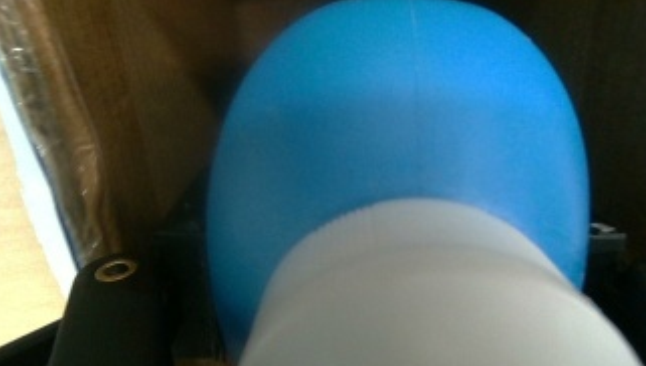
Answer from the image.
Query: Less than 50 centimetres from the camera: is that where the spot at pixel <31, 210> is?
Result: Yep.
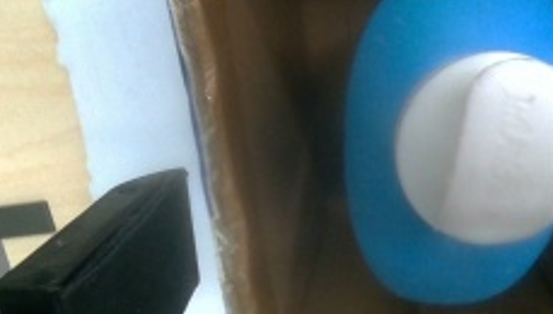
Query: Less than 8 centimetres from the camera: is that where the box @ <249, 252> is?
Result: Nope.
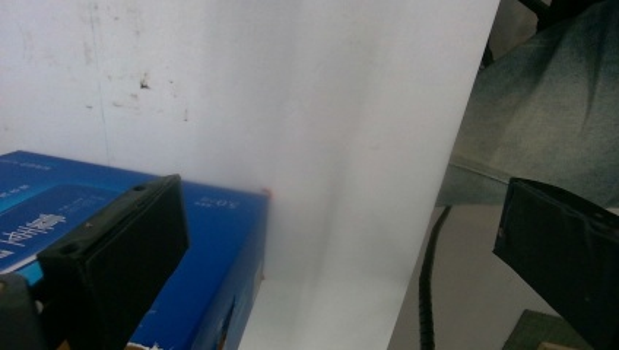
Query: Less than 53 centimetres from the camera: is that where the blue box @ <64, 212> is?
Result: Yep.
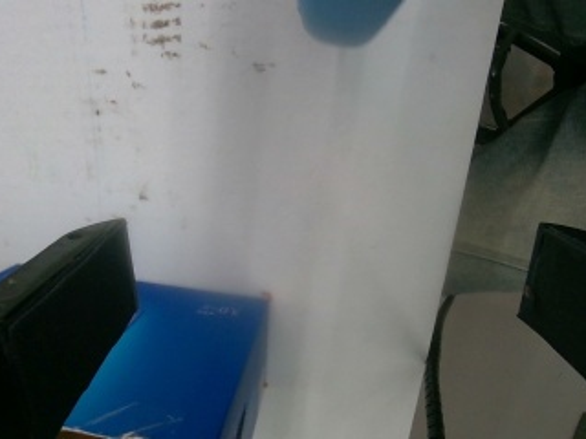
Query: Less than 50 centimetres from the camera: is that where the blue box @ <173, 364> is?
Result: Yep.
